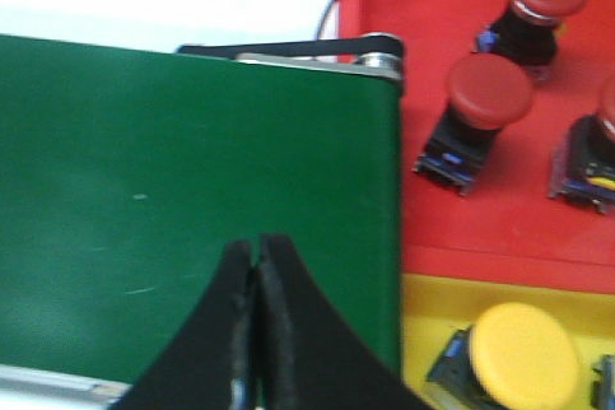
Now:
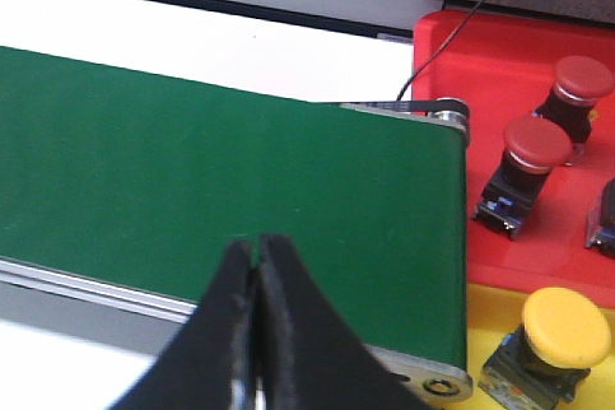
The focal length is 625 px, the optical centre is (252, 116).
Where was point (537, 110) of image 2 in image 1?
[492, 26]
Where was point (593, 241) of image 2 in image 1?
[558, 191]
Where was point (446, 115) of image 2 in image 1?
[375, 58]
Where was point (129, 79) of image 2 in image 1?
out of view
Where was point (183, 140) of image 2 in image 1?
[27, 132]
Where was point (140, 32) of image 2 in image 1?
out of view
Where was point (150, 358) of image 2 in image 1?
[23, 405]
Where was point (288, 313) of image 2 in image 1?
on the gripper
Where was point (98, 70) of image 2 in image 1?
out of view
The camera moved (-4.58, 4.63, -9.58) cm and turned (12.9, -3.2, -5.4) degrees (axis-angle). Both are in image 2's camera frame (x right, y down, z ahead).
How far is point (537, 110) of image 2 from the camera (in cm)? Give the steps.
Same point in image 1: (492, 26)
Lens distortion: small
Without the rotation = (492, 26) rotated by (-12.9, 3.2, 5.4) degrees = (533, 192)
Shift in y = 192 - 110 = 82 px
Pixels from centre = 192 - 116 = 76 px
Depth = (focal length * move down - pixels from centre * move ahead) / shift = (625 * 4.63 - 76 * (-9.58)) / 82 = (2893.75 - (-728.08)) / 82 = 3621.83 / 82 = 44.2 cm
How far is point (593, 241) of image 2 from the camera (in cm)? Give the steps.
Same point in image 1: (558, 191)
Lens distortion: small
Without the rotation = (558, 191) rotated by (-12.9, 3.2, 5.4) degrees = (607, 379)
Shift in y = 379 - 241 = 138 px
Pixels from centre = 379 - 116 = 263 px
Depth = (focal length * move down - pixels from centre * move ahead) / shift = (625 * 4.63 - 263 * (-9.58)) / 138 = (2893.75 - (-2519.54)) / 138 = 5413.29 / 138 = 39.2 cm
